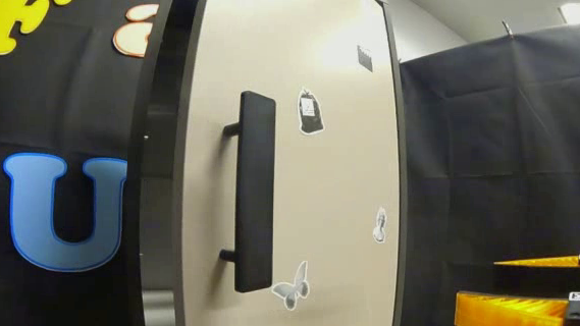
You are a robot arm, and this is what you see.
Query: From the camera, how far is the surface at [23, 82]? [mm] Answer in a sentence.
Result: The z-distance from the camera to the surface at [23, 82] is 579 mm.
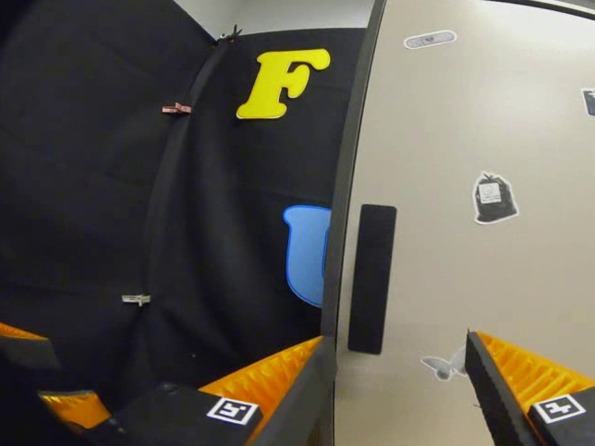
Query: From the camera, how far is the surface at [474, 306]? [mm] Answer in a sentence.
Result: The z-distance from the camera to the surface at [474, 306] is 194 mm.
